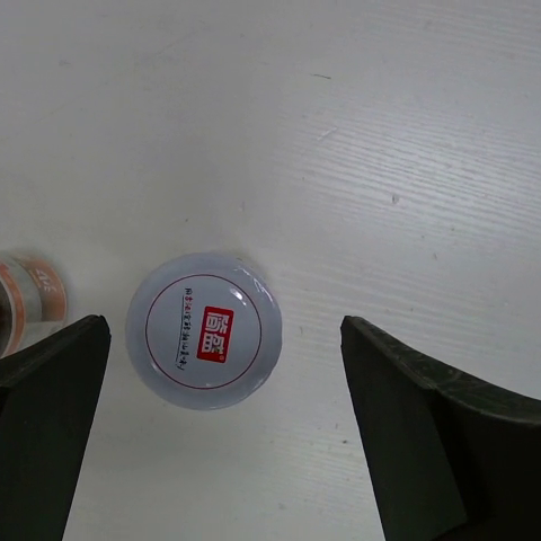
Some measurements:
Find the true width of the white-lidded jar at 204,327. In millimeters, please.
About 59 millimetres
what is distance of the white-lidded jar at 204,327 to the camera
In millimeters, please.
About 167 millimetres
